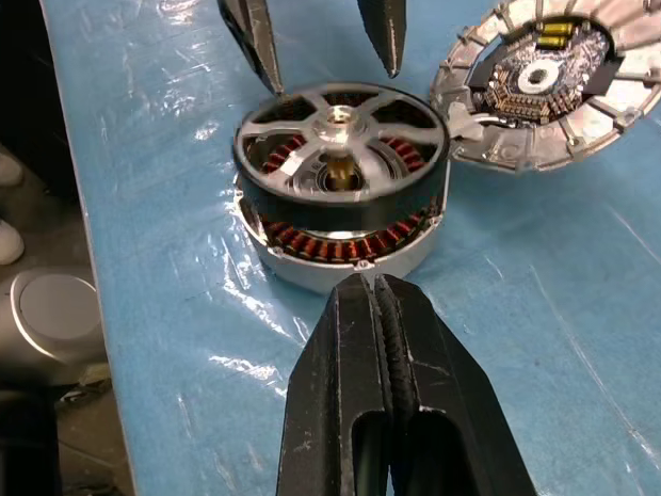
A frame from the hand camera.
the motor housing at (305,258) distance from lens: 17.0 centimeters
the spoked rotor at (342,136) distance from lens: 17.3 centimeters
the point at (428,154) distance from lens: 17.3 centimeters
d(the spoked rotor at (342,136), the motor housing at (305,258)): 5.3 centimeters
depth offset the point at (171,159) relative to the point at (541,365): 7.0 centimeters
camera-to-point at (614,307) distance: 18.8 centimeters
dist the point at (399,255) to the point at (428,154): 4.3 centimeters
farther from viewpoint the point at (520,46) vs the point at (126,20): the point at (126,20)
